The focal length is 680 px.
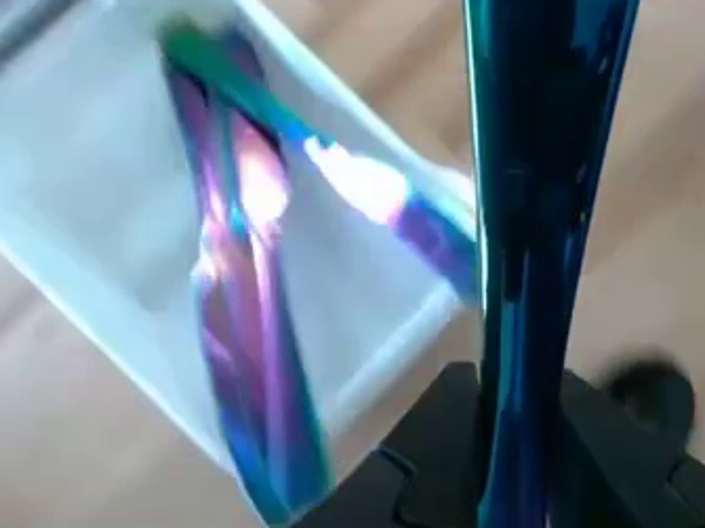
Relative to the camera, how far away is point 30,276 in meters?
0.347

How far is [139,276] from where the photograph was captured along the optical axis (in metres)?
0.344

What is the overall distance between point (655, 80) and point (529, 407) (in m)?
0.318

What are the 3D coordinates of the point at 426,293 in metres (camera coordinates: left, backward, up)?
(-0.037, -0.337, -0.015)

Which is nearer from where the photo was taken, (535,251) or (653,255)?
(535,251)

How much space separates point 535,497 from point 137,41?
12.74 inches

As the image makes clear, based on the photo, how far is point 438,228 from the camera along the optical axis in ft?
1.047

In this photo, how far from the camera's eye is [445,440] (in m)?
0.077

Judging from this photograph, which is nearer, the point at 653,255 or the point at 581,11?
the point at 581,11

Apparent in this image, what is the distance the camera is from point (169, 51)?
1.109ft

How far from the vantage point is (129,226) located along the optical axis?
1.138 feet

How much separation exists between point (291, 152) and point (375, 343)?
102 mm

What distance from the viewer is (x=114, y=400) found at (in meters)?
0.338

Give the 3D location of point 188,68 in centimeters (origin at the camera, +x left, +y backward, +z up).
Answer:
(7.5, -33.4, 9.1)

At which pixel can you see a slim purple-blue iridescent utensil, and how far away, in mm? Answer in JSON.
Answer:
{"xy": [541, 179], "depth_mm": 67}

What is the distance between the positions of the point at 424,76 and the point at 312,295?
124 millimetres

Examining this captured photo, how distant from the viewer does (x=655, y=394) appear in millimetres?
317
